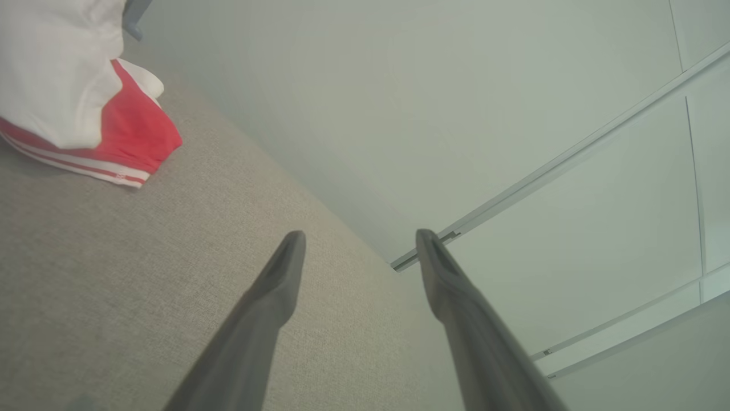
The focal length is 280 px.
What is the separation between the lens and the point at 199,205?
0.270m

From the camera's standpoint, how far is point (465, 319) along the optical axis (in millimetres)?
68

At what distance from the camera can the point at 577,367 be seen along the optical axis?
132.0cm

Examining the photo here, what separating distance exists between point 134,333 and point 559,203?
3.617ft

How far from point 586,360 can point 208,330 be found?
68.16 inches

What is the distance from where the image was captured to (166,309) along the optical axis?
0.639 feet

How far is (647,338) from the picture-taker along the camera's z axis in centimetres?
121.3

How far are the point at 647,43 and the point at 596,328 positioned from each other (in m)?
1.229

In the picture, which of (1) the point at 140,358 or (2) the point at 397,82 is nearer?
(1) the point at 140,358

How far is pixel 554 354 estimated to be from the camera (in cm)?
138.5

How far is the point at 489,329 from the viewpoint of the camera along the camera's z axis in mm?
64

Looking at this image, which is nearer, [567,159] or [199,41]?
[199,41]

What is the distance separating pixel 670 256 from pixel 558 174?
0.745 meters

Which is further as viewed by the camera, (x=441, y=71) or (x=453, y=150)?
(x=453, y=150)

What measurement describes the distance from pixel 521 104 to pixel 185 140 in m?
0.797

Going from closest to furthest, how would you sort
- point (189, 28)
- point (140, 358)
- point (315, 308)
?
1. point (140, 358)
2. point (315, 308)
3. point (189, 28)

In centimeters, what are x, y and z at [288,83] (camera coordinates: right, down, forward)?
(-18.8, -33.6, 68.8)

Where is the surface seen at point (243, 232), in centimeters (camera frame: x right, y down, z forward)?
(-12.9, 1.4, 29.8)

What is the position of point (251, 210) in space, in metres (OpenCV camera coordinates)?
(-0.134, -0.010, 0.330)

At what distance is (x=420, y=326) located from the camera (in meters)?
0.548

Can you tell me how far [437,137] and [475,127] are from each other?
10.7 cm

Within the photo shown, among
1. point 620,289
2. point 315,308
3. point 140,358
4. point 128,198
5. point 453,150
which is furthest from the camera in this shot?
point 620,289

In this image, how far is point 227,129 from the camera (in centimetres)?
41.0
